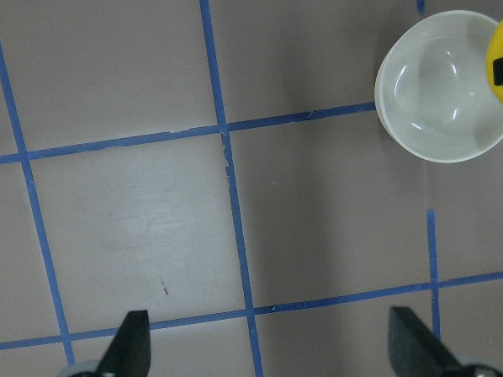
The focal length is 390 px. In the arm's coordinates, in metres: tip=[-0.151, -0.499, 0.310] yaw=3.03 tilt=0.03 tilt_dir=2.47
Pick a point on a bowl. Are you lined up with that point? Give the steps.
Bowl: at (438, 107)
Spot straight below the gripper: (241, 190)
Offset right in the image ≈ 0.236 m
Offset up in the image ≈ 0.094 m
Image right, in the arm's axes = (cos(yaw), sin(yaw)) = (cos(3.03), sin(3.03)) = (-0.994, 0.111)
Image up, in the arm's axes = (-sin(yaw), cos(yaw)) = (-0.111, -0.994)
Move = offset right × image right + offset up × image up = 0.236 × (-0.994, 0.111) + 0.094 × (-0.111, -0.994) = (-0.245, -0.067) m
Goal = tip + move = (-0.151, -0.499) + (-0.245, -0.067) = (-0.396, -0.566) m
Distance to move = √((-0.245)² + (-0.067)²) = 0.254 m
Lined up (within 0.02 m)? 0.254 ≥ 0.02, so no
